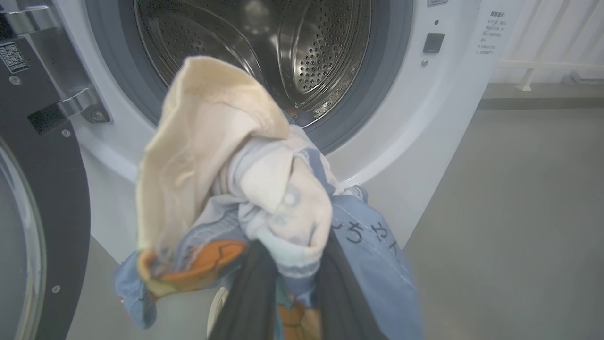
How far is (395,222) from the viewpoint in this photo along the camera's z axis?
0.46 metres

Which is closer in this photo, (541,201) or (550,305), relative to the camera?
(550,305)

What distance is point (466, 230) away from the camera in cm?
57.7

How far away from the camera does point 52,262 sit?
0.20m

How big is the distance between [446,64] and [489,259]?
48.4 cm

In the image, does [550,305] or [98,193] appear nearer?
[98,193]

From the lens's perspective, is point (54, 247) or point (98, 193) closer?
point (54, 247)

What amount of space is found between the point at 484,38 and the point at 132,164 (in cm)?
45.4

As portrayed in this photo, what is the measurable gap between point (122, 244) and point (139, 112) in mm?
246

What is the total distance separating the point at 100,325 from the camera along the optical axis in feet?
1.37

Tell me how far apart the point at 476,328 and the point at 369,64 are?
19.82 inches

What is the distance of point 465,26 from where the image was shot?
9.88 inches

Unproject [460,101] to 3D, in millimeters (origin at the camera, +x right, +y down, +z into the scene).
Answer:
(216, -85, 304)

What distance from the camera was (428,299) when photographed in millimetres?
453

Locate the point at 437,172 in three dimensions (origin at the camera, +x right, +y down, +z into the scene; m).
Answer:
(0.230, 0.012, 0.384)

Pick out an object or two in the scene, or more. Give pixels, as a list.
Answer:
- clothes (236, 179)

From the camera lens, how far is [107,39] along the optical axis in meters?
0.21

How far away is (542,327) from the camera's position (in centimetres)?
39.6
